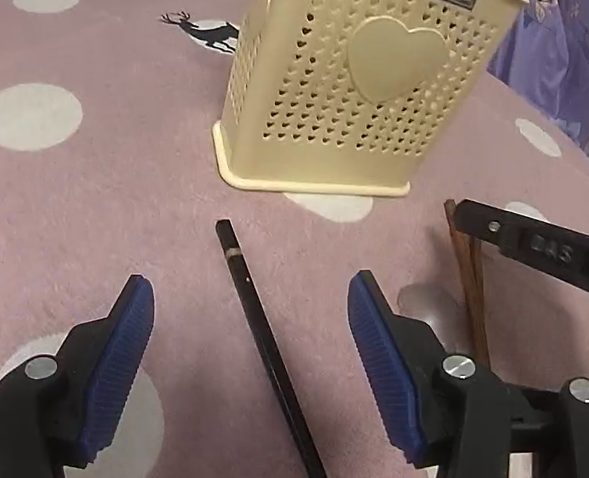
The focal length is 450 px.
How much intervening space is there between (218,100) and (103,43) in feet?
0.37

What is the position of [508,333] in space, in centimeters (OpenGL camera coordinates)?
(13.0, -6.1, -24.5)

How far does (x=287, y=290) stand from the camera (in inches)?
8.52

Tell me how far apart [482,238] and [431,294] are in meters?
0.04

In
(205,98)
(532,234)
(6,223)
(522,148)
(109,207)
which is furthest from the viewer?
(522,148)

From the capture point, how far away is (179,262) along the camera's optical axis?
0.21 metres

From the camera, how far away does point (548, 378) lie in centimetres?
23.0

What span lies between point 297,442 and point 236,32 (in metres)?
0.36

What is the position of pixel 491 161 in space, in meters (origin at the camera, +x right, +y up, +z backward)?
(0.182, 0.065, -0.376)

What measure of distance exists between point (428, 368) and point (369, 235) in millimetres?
179

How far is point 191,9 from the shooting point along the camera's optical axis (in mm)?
392

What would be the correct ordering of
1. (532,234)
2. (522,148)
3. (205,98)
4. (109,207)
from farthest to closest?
(522,148)
(205,98)
(109,207)
(532,234)

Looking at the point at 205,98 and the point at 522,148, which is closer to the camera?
the point at 205,98

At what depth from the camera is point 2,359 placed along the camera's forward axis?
5.70 inches

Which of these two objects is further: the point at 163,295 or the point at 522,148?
the point at 522,148

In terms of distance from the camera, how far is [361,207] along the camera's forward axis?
27.5 cm

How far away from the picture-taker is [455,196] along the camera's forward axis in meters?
0.32

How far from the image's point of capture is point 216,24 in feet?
1.26

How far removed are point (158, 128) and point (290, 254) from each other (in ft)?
0.38

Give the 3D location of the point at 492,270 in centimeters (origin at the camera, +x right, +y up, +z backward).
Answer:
(13.2, -2.4, -27.6)

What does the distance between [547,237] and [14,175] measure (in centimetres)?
25.2

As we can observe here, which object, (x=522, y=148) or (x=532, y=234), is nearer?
(x=532, y=234)

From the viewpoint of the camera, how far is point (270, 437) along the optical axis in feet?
0.55
